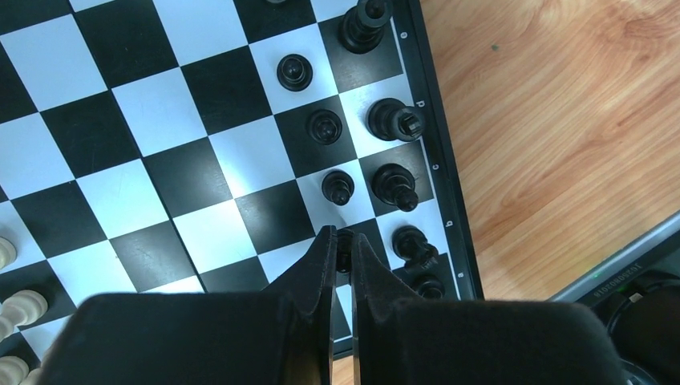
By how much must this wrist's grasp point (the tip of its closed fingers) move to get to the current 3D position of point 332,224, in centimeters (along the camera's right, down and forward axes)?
(-0.6, -0.4, 2.6)

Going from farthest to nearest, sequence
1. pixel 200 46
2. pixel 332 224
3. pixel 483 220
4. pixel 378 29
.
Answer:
pixel 483 220, pixel 332 224, pixel 200 46, pixel 378 29

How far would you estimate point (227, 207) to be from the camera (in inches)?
6.61

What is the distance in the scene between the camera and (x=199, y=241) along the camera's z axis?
0.171 meters

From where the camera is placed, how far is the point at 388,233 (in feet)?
0.589

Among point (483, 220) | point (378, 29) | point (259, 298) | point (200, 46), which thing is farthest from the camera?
point (483, 220)

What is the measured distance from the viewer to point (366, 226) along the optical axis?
177 millimetres

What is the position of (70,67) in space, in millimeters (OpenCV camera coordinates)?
(-118, -55, 146)

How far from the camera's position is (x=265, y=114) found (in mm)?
158

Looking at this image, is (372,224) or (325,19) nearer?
(325,19)

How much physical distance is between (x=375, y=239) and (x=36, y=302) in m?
0.170

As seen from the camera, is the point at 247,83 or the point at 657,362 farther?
the point at 657,362

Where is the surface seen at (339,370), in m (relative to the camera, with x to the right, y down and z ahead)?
(-0.004, 0.110, 0.218)

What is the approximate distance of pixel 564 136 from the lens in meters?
0.193

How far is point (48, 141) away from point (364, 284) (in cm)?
15.9

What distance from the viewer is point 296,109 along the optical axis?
15.9 cm

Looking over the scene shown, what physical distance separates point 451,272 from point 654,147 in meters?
0.141

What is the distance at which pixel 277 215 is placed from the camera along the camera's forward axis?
0.171 m

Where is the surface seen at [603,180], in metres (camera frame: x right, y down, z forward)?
(0.152, -0.009, 0.202)

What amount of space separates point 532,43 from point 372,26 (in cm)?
10.7

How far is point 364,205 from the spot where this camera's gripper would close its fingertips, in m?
0.030

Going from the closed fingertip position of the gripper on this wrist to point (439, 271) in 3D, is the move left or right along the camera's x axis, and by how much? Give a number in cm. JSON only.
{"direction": "right", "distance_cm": 5.1}

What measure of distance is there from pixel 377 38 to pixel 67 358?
14.6 cm

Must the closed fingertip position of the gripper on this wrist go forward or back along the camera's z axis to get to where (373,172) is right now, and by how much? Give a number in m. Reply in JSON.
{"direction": "forward", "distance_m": 0.021}

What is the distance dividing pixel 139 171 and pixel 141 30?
0.200ft

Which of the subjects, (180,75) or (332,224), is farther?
(332,224)

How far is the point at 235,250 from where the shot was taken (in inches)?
6.85
